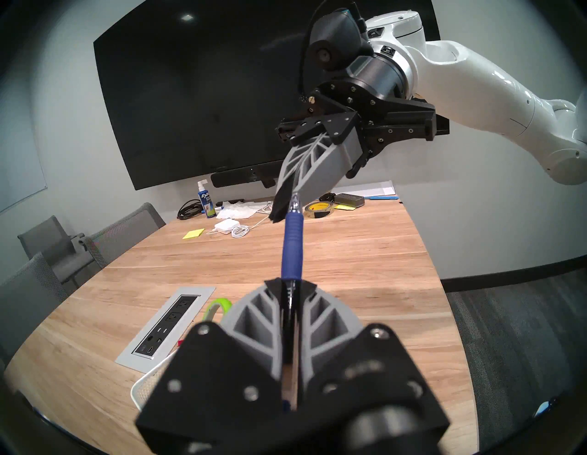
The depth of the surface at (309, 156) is 16.4cm.
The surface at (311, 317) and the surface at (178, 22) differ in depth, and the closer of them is the surface at (311, 317).
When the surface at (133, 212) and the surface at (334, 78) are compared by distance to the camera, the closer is the surface at (334, 78).
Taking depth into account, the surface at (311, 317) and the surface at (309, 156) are 11.7cm apart.
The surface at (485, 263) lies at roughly 115.3cm from the camera.
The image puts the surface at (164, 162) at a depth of 114.4cm.
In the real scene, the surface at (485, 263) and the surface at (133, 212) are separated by 198.4cm, point to point.
